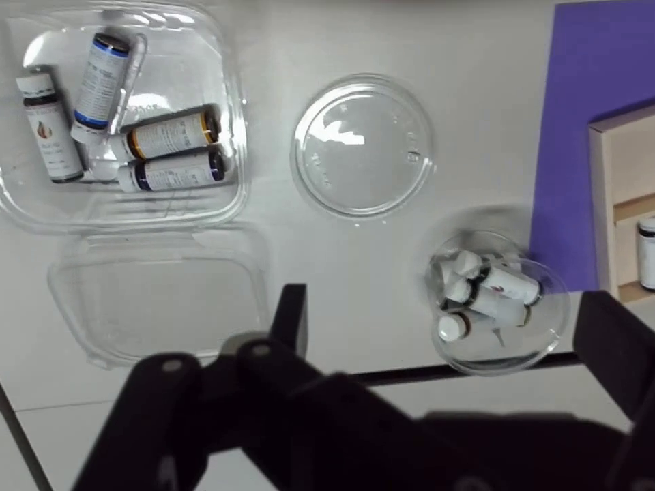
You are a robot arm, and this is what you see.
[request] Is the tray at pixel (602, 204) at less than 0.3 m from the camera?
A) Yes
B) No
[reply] B) No
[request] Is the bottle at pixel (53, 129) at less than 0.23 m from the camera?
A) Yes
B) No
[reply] B) No
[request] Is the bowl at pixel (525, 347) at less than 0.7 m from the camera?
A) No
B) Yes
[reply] B) Yes
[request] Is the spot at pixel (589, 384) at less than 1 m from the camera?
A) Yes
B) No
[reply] A) Yes
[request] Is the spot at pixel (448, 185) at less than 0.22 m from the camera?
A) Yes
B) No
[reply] B) No
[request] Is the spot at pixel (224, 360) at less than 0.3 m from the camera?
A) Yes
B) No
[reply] A) Yes
